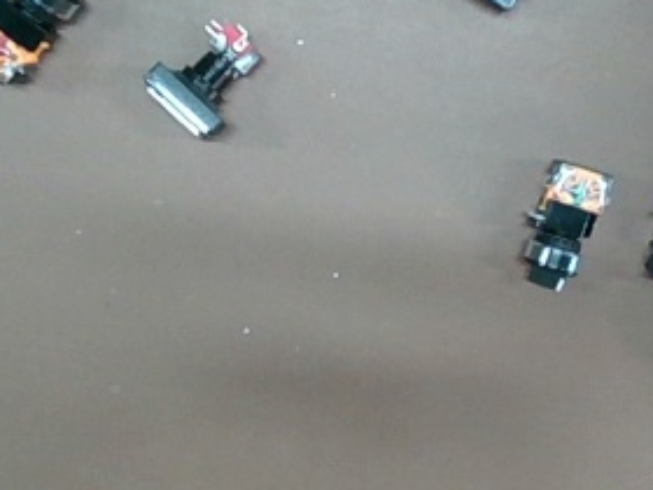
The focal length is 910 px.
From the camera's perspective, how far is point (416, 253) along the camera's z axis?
1.836 feet

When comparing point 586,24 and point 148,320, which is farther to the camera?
point 148,320

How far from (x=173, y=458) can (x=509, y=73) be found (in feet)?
1.061

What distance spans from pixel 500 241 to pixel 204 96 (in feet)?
0.653

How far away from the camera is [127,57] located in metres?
0.549

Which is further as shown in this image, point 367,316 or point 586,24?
point 367,316

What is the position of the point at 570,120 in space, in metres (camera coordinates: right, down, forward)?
(0.149, -0.076, 0.540)

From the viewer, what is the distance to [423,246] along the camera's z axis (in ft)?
1.833

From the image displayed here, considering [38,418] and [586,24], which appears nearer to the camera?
[586,24]

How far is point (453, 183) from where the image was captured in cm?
55.1

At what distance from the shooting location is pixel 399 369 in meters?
0.573

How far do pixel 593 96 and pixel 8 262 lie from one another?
375 millimetres

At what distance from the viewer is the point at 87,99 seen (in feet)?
1.818

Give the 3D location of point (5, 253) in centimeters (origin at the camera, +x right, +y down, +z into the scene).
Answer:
(-19.8, 0.5, 57.4)

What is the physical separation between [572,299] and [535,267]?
0.124 ft

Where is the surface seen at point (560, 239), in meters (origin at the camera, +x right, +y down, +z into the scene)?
(0.141, -0.004, 0.533)

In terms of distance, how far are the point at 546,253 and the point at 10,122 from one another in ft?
1.095

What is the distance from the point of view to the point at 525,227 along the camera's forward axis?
0.553 metres

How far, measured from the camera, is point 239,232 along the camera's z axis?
56.4 centimetres

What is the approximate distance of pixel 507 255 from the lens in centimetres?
55.7

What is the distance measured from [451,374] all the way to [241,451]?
0.144 meters
